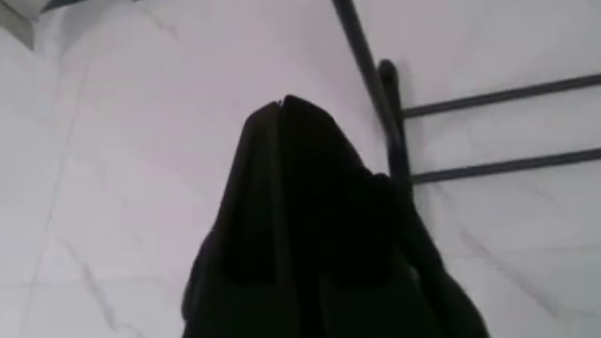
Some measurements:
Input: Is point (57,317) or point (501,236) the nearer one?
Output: That's point (501,236).
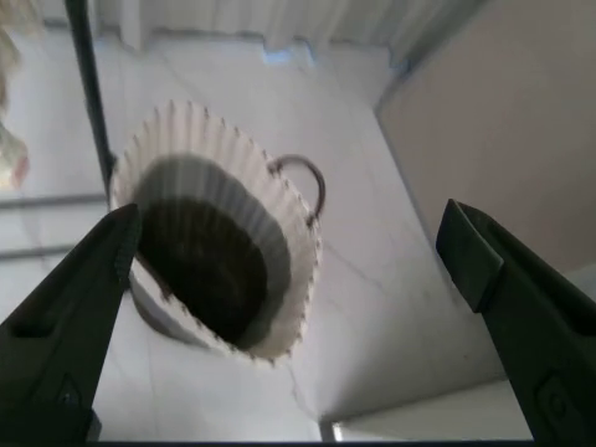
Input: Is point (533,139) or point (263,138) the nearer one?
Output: That's point (533,139).
